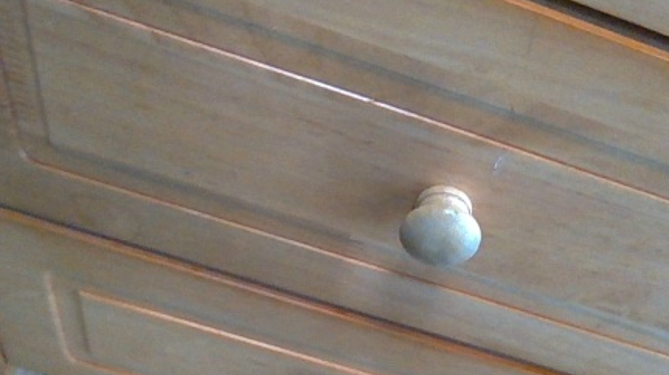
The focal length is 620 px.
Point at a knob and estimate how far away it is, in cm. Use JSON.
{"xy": [441, 231], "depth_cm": 18.7}
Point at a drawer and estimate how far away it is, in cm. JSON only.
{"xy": [100, 313], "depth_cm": 28.9}
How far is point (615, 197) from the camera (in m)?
0.19
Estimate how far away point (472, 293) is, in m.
0.23
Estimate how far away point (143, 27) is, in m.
0.17
